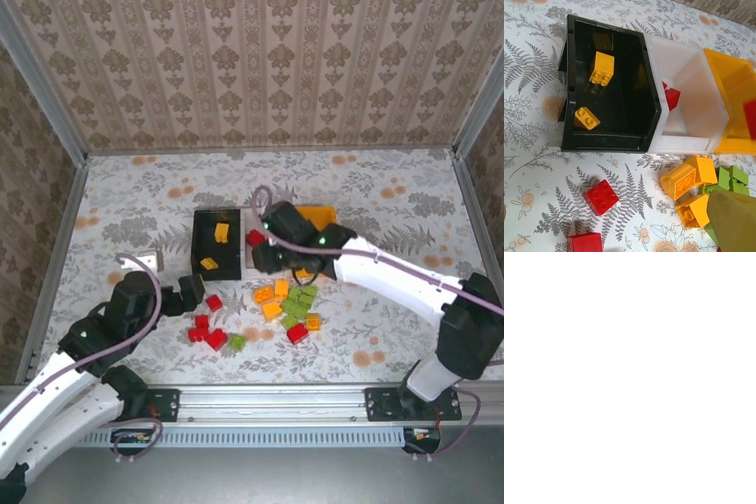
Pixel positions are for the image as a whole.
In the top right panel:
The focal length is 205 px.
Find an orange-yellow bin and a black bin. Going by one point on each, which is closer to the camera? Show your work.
Orange-yellow bin: pixel (734, 89), depth ≈ 41.5 cm
Black bin: pixel (569, 79), depth ≈ 23.3 cm
Compare the depths: 23.3 < 41.5
Closer to the camera: black bin
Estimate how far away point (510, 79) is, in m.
0.295
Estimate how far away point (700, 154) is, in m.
0.320
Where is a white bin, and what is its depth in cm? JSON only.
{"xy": [689, 79], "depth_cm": 37.1}
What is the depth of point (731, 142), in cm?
33.1
